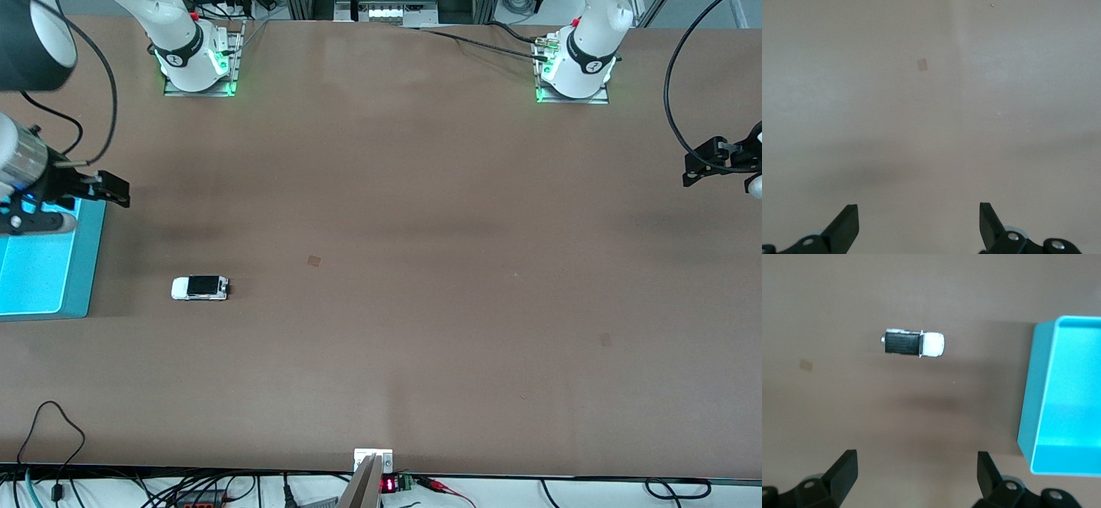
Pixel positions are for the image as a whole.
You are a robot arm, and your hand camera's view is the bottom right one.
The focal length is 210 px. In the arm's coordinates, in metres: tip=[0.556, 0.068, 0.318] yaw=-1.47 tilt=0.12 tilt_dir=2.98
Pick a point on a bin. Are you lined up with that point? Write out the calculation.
Bin: at (1037, 428)
Going straight down, the gripper lands at: (930, 375)
Error right in the image ~ 0.214 m
Error up in the image ~ -0.091 m
Image right, in the arm's axes = (cos(yaw), sin(yaw)) = (cos(-1.47), sin(-1.47)) = (0.101, -0.995)
Image up, in the arm's axes = (-sin(yaw), cos(yaw)) = (0.995, 0.101)
Move = error right * image right + error up * image up = 0.214 * (0.101, -0.995) + (-0.091) * (0.995, 0.101) = (-0.069, -0.222) m
New position = tip + move = (0.556, 0.068) + (-0.069, -0.222) = (0.487, -0.154) m
Distance to move = sqrt((-0.069)**2 + (-0.222)**2) = 0.232 m
Lined up (within 0.02 m)? 0.232 >= 0.02, so no
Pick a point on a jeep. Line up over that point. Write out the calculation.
Jeep: at (914, 344)
Going straight down, the gripper lands at: (930, 375)
Error right in the image ~ -0.030 m
Error up in the image ~ 0.075 m
Image right, in the arm's axes = (cos(yaw), sin(yaw)) = (cos(-1.47), sin(-1.47)) = (0.101, -0.995)
Image up, in the arm's axes = (-sin(yaw), cos(yaw)) = (0.995, 0.101)
Move = error right * image right + error up * image up = -0.030 * (0.101, -0.995) + 0.075 * (0.995, 0.101) = (0.072, 0.037) m
New position = tip + move = (0.556, 0.068) + (0.072, 0.037) = (0.628, 0.105) m
Distance to move = sqrt(0.072**2 + 0.037**2) = 0.081 m
Already lined up (within 0.02 m)? 0.081 >= 0.02, so no
